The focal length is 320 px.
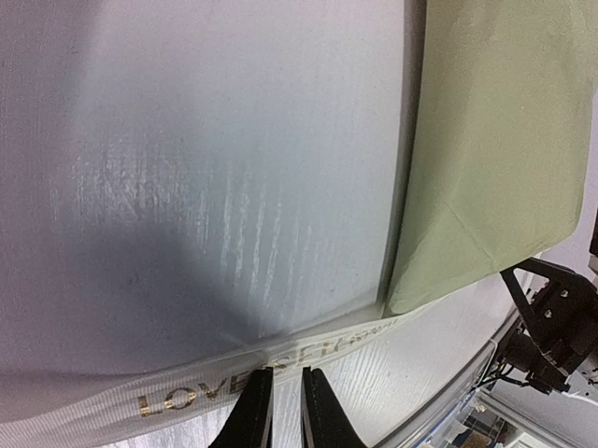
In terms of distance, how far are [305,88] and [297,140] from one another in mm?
13

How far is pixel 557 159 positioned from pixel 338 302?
0.372 ft

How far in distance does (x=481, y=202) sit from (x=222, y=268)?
0.09 metres

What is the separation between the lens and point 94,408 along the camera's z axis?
0.06 meters

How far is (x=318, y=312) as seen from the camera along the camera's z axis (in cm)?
10.0

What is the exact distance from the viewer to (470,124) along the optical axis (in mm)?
84

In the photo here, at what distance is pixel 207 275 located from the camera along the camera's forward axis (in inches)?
2.82

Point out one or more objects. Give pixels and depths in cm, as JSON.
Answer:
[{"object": "paper", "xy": [495, 140], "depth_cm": 8.9}]

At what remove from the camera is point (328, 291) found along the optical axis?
100 mm

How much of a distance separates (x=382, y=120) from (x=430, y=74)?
2.2 centimetres

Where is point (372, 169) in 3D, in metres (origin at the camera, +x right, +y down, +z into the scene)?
(0.025, -0.015, 0.094)

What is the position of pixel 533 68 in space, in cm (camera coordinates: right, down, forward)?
(8.3, -5.2, 7.9)

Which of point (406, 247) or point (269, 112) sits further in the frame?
point (406, 247)

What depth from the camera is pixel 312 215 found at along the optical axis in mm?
85

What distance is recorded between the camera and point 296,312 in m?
0.09

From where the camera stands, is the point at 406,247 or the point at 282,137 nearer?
the point at 282,137

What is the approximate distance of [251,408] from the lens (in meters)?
0.07

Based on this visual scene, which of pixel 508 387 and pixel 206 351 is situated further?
pixel 508 387
